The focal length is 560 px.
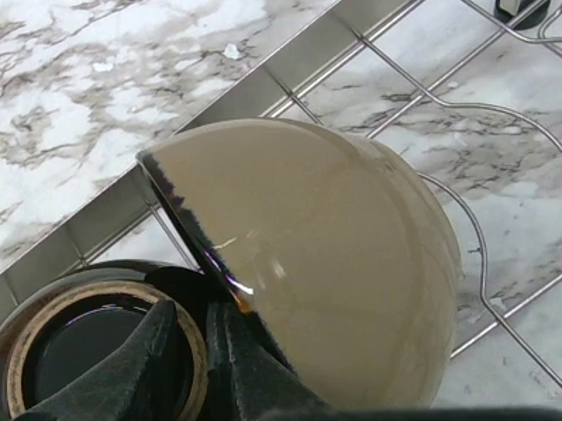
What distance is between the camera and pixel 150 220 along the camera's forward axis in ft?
0.96

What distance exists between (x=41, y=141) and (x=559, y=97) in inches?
11.07

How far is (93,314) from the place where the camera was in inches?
6.00

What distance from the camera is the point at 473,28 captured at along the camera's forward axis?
0.940ft

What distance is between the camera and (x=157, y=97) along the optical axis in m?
0.32

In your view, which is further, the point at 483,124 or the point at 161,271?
the point at 483,124

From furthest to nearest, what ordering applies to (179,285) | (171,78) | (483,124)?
(171,78), (483,124), (179,285)

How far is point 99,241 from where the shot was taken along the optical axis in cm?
29.5

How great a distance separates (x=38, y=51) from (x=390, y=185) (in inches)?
12.08

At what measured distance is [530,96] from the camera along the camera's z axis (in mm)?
265

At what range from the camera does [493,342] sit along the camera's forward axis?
0.23 meters

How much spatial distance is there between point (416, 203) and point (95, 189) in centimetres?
21.2

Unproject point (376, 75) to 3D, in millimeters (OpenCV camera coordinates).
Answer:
(47, -68, 290)

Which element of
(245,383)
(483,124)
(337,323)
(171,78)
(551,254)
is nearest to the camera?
(245,383)

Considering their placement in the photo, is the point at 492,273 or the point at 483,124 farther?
the point at 483,124

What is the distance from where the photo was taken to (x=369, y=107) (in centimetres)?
28.4

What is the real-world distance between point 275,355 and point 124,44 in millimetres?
276

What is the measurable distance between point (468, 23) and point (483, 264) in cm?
12.4

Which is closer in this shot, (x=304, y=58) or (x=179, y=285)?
(x=179, y=285)

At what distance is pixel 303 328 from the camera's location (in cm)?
13.0

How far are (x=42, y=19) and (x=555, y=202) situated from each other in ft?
1.10

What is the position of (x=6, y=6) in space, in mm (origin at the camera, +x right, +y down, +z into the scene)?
(-201, -150, 394)

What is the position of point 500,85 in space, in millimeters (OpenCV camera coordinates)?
(101, -57, 271)
